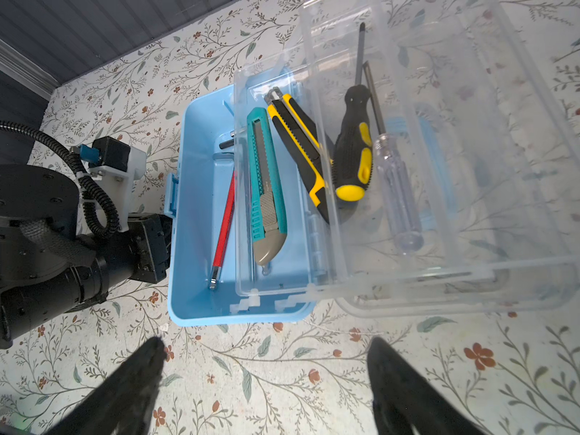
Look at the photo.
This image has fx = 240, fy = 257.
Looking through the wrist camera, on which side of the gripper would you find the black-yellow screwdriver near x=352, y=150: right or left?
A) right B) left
A
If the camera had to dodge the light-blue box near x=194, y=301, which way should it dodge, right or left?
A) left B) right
B
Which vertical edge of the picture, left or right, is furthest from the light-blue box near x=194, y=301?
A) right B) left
A
